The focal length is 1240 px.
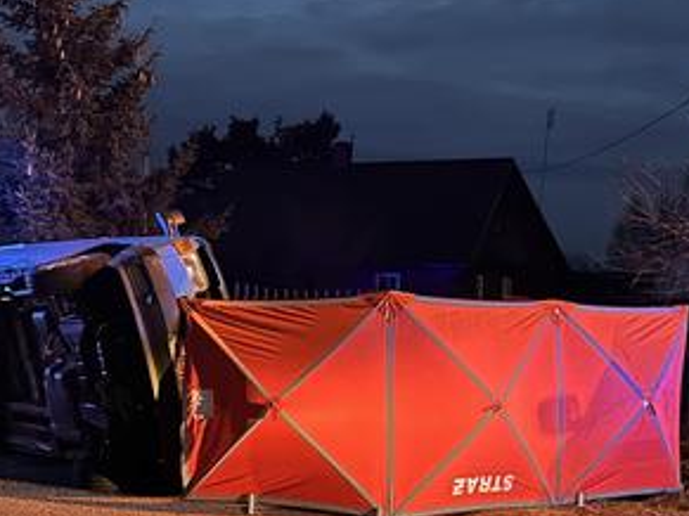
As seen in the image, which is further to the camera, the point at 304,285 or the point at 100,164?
the point at 304,285

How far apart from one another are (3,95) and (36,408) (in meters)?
8.48

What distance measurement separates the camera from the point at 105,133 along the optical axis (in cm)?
2000

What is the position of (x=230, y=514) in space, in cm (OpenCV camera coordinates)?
(-89, 201, 965)

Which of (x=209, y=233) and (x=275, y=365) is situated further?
(x=209, y=233)

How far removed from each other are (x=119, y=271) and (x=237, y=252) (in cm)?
2479

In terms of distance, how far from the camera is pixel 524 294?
123 ft

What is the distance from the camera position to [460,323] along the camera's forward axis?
32.6 ft

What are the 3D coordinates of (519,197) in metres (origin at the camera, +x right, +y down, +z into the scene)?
(5.28, -1.81, 37.70)

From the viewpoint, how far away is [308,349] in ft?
32.2

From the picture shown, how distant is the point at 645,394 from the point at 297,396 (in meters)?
3.38

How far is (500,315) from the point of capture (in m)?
10.2

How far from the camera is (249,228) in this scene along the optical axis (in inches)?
1410

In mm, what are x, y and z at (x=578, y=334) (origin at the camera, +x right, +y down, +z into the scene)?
(2008, 662, 10662)

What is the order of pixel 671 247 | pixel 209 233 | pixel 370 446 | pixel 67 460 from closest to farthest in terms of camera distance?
pixel 370 446 < pixel 67 460 < pixel 671 247 < pixel 209 233

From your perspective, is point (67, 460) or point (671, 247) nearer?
point (67, 460)

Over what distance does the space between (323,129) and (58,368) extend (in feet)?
134

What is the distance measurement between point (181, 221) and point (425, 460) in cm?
416

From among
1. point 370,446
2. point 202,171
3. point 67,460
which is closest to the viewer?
point 370,446

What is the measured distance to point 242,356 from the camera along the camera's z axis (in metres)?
9.94

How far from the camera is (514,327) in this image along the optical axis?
10.3 meters

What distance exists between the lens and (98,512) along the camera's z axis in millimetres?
9593

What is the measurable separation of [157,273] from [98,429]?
156 cm
